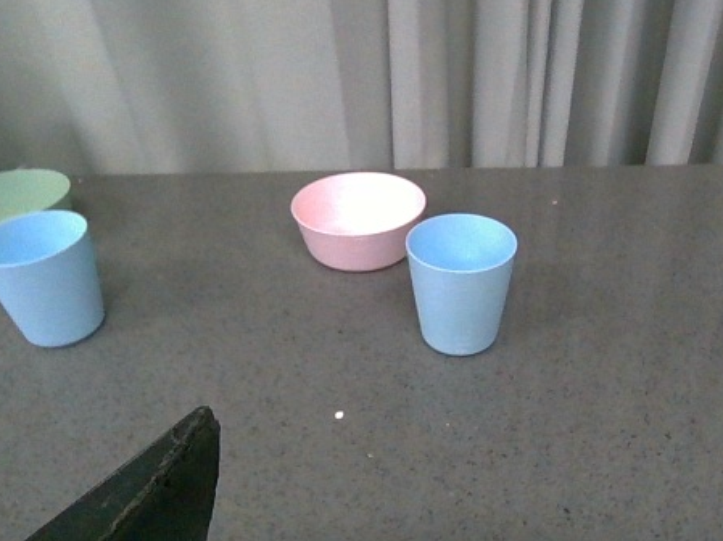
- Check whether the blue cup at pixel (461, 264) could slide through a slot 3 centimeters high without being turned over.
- No
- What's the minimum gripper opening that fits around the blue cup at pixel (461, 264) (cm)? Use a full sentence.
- The real width of the blue cup at pixel (461, 264) is roughly 6.6 centimeters.
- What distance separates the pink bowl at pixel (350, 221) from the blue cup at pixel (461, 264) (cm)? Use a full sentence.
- As the crow flies, the pink bowl at pixel (350, 221) to the blue cup at pixel (461, 264) is 18.5 centimeters.
